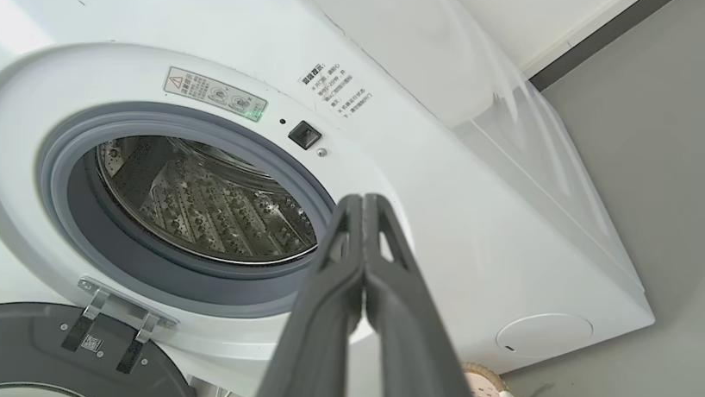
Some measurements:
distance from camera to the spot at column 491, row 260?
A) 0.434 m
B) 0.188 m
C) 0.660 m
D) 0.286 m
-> A
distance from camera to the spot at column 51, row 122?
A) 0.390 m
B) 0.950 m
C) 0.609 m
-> A
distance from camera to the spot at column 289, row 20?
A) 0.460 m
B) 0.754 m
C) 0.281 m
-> C
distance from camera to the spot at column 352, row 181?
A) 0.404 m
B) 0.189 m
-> A
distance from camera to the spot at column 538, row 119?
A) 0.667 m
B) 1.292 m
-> A
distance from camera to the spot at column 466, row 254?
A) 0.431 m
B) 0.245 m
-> A
